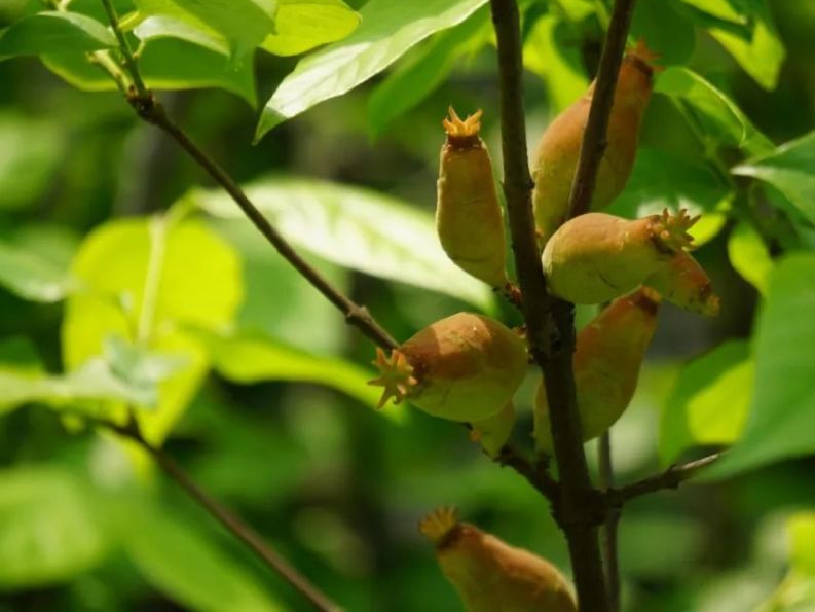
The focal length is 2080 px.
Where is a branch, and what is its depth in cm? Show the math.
Position in the image: (660, 480)
Edge pixels: (607, 501), (724, 454)
Size in the image = √((724 − 607)² + (501 − 454)²) = 126 px
Real size ≈ 2.0 cm
Depth = focal length × real size / size in the image = 2080 × 2.0 / 126 = 33.0 cm
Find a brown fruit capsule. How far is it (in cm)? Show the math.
Position in the image: (568, 145)
Edge pixels: (535, 225), (655, 57)
Size in the image = √((655 − 535)² + (225 − 57)²) = 206 px
Real size ≈ 3.4 cm
Depth = focal length × real size / size in the image = 2080 × 3.4 / 206 = 34.3 cm
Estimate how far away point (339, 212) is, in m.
0.509
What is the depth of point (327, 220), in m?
0.501
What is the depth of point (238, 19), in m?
0.318
